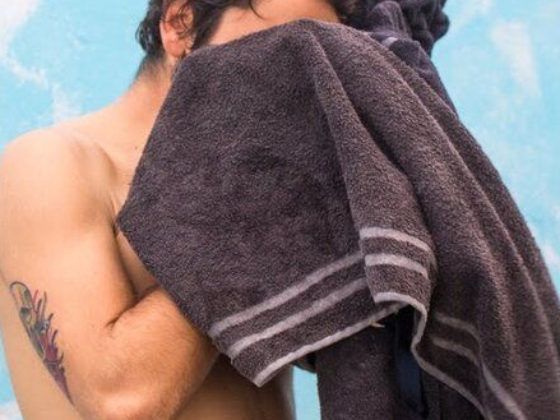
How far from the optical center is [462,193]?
3.98 ft

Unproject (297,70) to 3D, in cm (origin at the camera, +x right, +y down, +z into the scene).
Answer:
(2, -14, 130)

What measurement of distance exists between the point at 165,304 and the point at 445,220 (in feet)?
0.99

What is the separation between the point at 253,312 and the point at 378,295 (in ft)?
0.54

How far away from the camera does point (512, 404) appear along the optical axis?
46.6 inches

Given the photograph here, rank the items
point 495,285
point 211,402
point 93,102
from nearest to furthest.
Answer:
point 495,285
point 211,402
point 93,102

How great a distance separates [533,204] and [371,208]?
5.01ft

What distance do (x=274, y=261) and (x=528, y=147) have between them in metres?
1.47

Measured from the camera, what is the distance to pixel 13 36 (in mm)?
2209

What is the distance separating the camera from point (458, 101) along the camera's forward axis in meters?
2.56

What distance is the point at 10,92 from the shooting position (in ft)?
7.24

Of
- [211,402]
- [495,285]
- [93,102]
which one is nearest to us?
[495,285]

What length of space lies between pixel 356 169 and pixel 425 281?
5.0 inches

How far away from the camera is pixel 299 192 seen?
4.19ft

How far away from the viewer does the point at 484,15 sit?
102 inches

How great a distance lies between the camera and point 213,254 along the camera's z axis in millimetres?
1271

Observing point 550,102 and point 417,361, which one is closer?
point 417,361

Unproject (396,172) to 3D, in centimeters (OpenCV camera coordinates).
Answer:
(11, -3, 120)

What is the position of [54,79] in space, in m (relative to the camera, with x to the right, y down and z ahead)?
(-0.40, -0.23, 2.24)

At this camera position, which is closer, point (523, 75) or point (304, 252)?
point (304, 252)

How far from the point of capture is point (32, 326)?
1341 mm

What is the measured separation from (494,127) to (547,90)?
0.15 meters

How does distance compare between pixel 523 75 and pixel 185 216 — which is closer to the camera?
pixel 185 216
